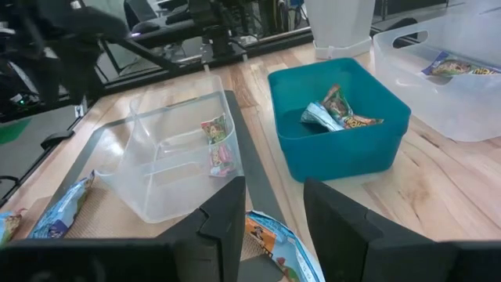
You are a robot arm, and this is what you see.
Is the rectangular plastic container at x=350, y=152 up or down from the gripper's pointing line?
Down
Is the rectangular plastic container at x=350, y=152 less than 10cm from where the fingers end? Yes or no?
No
